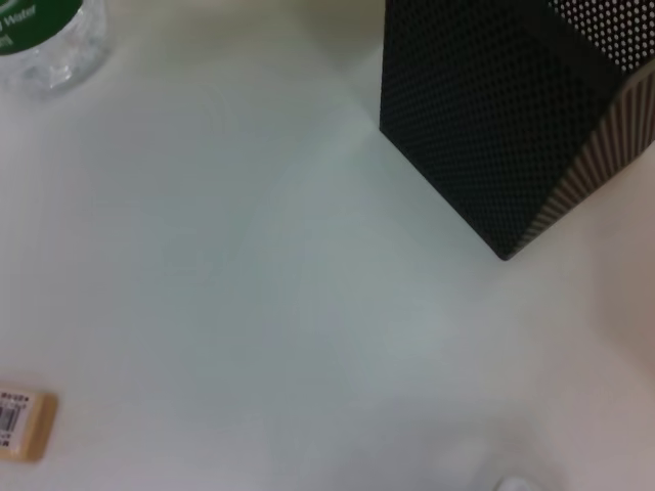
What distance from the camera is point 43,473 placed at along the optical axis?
0.653ft

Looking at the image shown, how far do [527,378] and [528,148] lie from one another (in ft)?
0.27

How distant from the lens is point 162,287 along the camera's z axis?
21.9 cm

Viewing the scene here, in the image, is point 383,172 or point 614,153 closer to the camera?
point 614,153

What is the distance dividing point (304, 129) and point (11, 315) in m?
0.12

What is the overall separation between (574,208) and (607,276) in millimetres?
26

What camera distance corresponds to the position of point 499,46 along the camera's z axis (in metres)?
0.14

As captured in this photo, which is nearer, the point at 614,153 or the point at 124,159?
the point at 614,153

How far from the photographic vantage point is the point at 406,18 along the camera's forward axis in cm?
17.2

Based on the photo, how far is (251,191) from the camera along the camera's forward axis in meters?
0.23

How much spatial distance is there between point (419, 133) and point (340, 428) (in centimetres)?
10.1

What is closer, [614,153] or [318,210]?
[614,153]

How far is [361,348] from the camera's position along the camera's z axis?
20.8 centimetres

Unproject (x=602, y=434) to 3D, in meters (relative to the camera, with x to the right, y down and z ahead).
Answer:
(0.084, 0.059, 0.197)

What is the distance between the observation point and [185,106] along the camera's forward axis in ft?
0.80

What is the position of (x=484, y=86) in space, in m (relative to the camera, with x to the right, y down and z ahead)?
(0.039, -0.041, 0.160)

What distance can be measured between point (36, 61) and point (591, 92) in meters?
0.19

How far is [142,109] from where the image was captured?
24.4 cm

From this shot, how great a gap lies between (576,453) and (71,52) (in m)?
0.22

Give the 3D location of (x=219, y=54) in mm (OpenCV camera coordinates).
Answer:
(-46, -78, 251)

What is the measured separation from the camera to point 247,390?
0.20 meters
